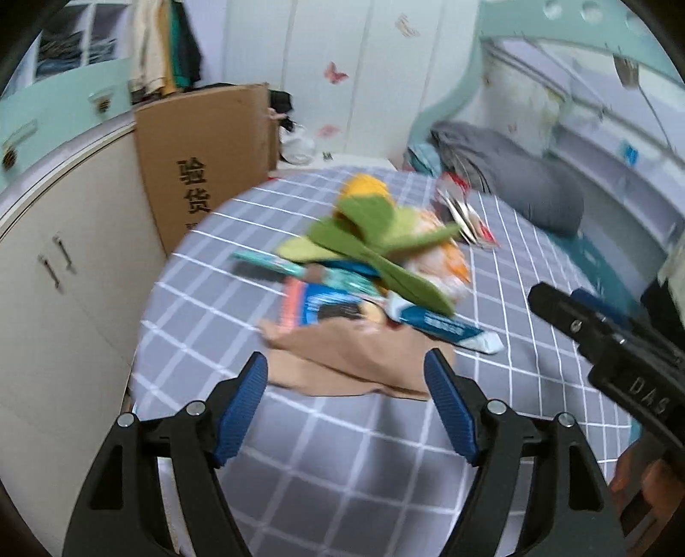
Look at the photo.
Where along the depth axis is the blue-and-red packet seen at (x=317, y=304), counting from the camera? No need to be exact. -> 7in.
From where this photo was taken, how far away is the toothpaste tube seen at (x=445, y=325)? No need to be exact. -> 7in.
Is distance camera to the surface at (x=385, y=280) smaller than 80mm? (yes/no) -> No.
